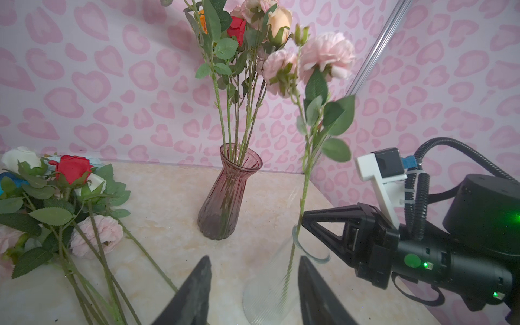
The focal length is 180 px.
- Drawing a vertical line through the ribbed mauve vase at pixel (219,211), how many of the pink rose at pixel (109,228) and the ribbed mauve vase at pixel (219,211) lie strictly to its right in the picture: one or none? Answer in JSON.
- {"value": "none"}
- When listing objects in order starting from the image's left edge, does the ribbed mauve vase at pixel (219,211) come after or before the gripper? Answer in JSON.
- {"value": "before"}
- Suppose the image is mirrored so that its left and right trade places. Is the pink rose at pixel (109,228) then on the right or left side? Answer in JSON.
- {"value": "right"}
